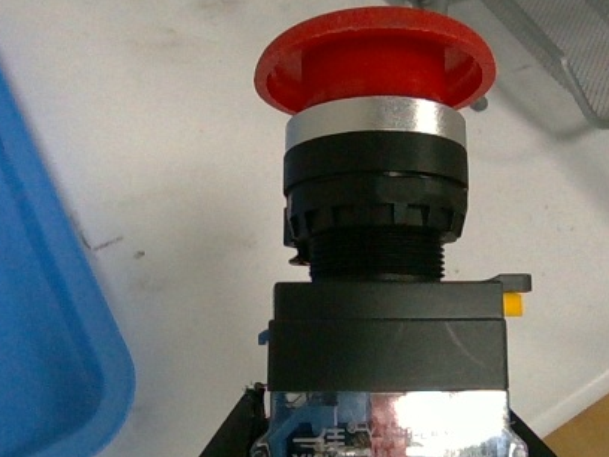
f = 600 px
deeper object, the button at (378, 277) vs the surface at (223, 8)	The surface at (223, 8).
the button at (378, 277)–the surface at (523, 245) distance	29.4 cm.
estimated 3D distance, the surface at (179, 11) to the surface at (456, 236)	39.2 cm.
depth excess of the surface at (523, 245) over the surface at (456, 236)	26.3 cm.
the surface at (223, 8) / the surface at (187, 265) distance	20.9 cm.
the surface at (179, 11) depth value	43.0 cm.
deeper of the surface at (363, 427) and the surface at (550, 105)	The surface at (550, 105).
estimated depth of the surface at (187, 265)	32.3 cm.
